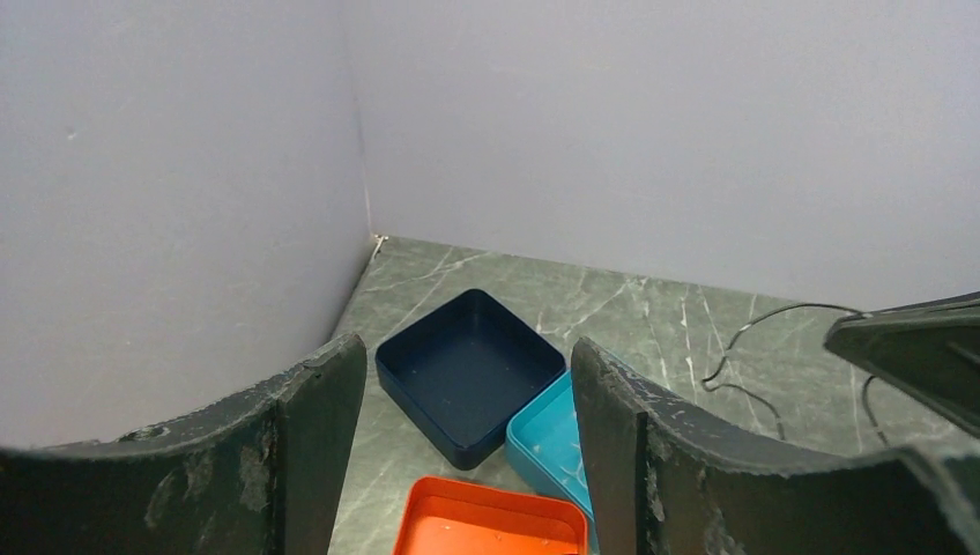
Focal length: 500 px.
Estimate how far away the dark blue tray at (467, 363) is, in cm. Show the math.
Actual size ~ 19.7 cm
Edge pixels: (413, 420), (522, 321)
Size in pixels = sqrt((522 - 413)**2 + (420 - 321)**2) = 147 px
Distance = focal length * actual size / size in pixels = 500 * 19.7 / 147 = 67.0 cm
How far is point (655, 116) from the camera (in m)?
0.66
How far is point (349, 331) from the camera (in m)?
0.72
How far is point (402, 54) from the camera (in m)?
0.67
